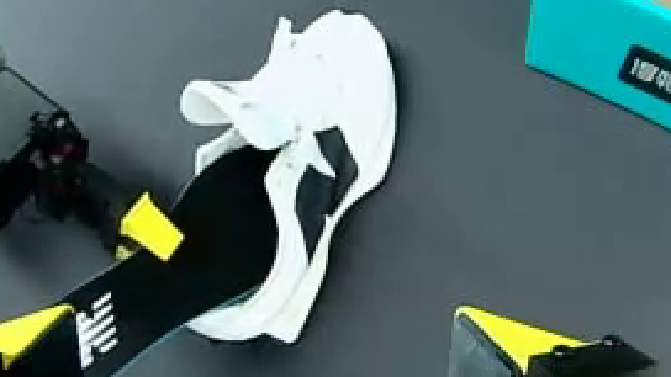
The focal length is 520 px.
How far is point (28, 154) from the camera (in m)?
0.31
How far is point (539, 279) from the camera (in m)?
0.35
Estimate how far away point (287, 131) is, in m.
0.35
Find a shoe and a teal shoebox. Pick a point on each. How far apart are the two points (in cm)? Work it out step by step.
Shoe: pixel (314, 107), depth: about 38.1 cm
Teal shoebox: pixel (637, 40), depth: about 28.3 cm
Difference across the image: about 22.0 cm
Depth difference = 38.1 - 28.3 = 9.8 cm
Total distance = sqrt(difference across the image^2 + depth difference^2) = sqrt(22.0^2 + 9.8^2) = 24.1 cm
